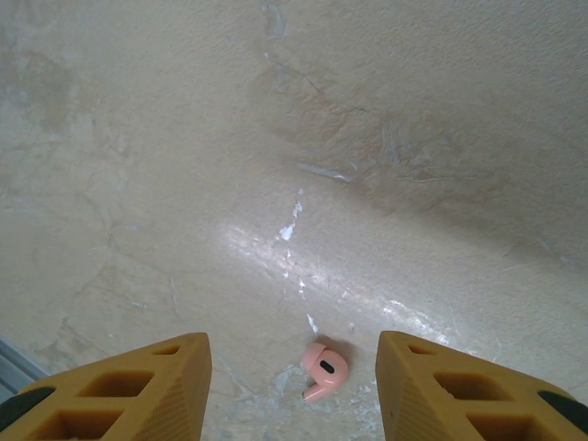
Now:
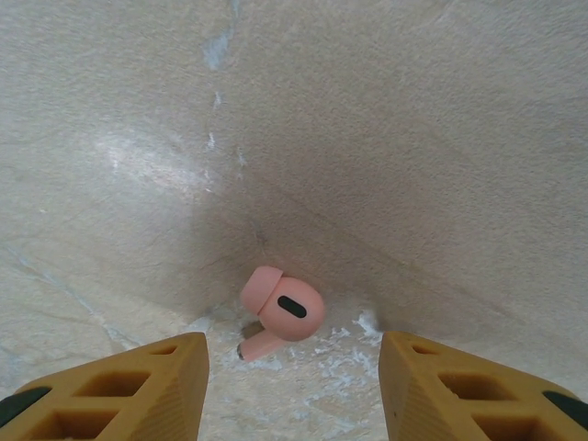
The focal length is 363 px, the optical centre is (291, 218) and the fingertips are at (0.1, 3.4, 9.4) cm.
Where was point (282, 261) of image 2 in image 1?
[326, 339]
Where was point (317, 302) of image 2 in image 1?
[343, 366]
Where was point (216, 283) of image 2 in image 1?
[290, 351]
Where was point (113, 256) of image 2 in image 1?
[236, 332]
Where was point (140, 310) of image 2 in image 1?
[250, 365]
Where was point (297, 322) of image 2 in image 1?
[330, 376]
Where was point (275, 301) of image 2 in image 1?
[318, 363]
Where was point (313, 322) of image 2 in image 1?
[340, 378]
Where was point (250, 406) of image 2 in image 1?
[313, 438]
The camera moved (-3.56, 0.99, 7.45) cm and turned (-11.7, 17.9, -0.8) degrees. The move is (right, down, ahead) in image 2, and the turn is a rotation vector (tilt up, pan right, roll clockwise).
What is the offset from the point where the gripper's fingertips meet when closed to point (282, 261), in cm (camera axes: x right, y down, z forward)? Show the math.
Match in image 1: (326, 339)
Lens distortion: small
Corrected for the turn = (326, 339) rotated by (11.7, -17.9, 0.8) degrees = (211, 262)
Parallax in x = 211 - 282 = -71 px
Pixels from centre = 211 - 291 = -80 px
Depth = (focal length · move right - pixels from centre · move ahead) / parallax = (363 · (-3.56) - (-80) · 7.45) / (-71) = (-1292.28 - (-596)) / (-71) = -696.28 / (-71) = 9.8 cm
Right of the camera = (x - centre x) · depth / focal length = (282 - 291) · 9.8 / 363 = -0.2 cm
Down from the camera = (y - centre y) · depth / focal length = (261 - 218) · 9.8 / 363 = 1.2 cm
From the fingertips = (right, down, depth) - fingertips = (-0.2, 1.2, 9.8) - (0.1, 3.4, 9.4) = (-0.3, -2.2, 0.4) cm
Between the fingers? no
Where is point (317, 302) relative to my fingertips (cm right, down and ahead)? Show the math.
Match in image 1: (343, 366)
Lens distortion: small
Corrected for the turn = (343, 366) rotated by (11.7, -17.9, 0.8) degrees = (227, 285)
Parallax in x = 227 - 317 = -90 px
Pixels from centre = 227 - 291 = -64 px
Depth = (focal length · move right - pixels from centre · move ahead) / parallax = (363 · (-3.56) - (-64) · 7.45) / (-90) = (-1292.28 - (-476.8)) / (-90) = -815.48 / (-90) = 9.1 cm
Right of the camera = (x - centre x) · depth / focal length = (317 - 291) · 9.1 / 363 = 0.7 cm
Down from the camera = (y - centre y) · depth / focal length = (302 - 218) · 9.1 / 363 = 2.1 cm
From the fingertips = (right, down, depth) - fingertips = (0.7, 2.1, 9.1) - (0.1, 3.4, 9.4) = (0.6, -1.3, -0.3) cm
Between the fingers? maybe
